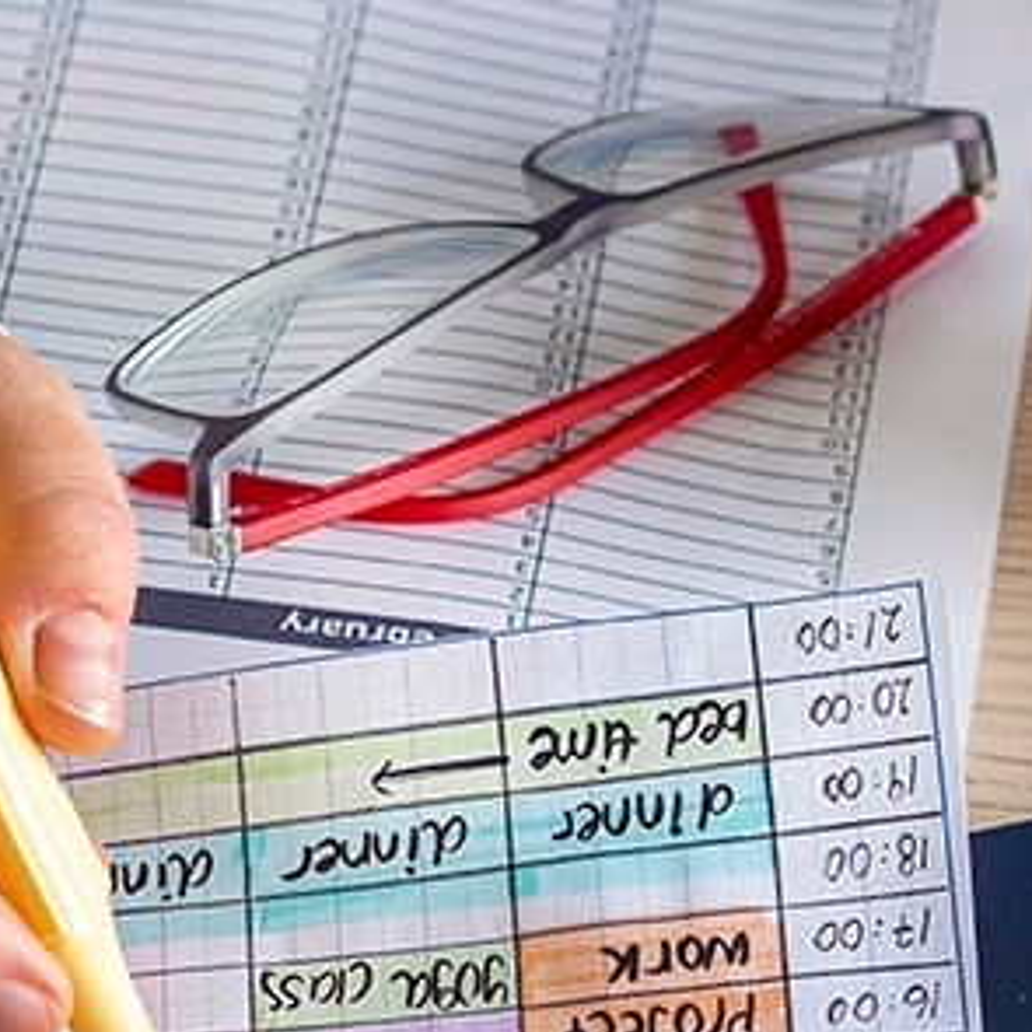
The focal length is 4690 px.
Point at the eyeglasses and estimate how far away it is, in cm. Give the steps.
Location: (463, 271)
Endpoints: (134, 474), (988, 138)
Apparent size = sqrt((988 - 134)^2 + (474 - 138)^2) = 918 px
Physical size: about 13.7 cm
Depth = focal length * physical size / apparent size = 4690 * 13.7 / 918 = 70.0 cm
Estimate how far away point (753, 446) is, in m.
0.688
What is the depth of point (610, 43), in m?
0.752
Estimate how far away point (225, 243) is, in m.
0.719
